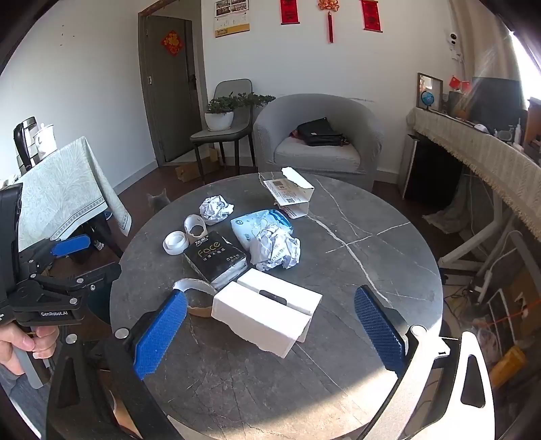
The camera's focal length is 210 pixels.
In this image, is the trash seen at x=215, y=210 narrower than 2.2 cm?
No.
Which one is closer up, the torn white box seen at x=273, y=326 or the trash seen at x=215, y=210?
torn white box
